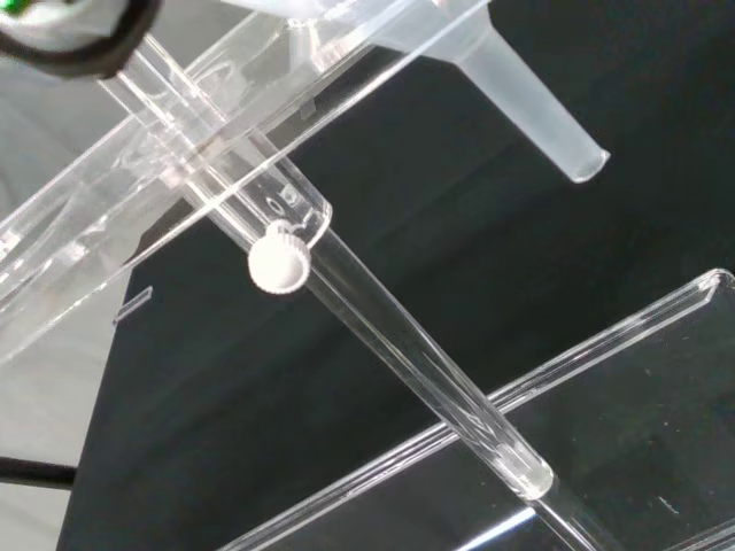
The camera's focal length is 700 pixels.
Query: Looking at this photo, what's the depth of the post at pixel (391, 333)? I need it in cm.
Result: 20.3
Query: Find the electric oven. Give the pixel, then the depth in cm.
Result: no electric oven in this image
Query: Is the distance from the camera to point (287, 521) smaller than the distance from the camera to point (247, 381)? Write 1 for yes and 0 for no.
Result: 1
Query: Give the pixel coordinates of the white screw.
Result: (278, 260)
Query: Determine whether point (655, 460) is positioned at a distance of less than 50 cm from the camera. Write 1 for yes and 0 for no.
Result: 1
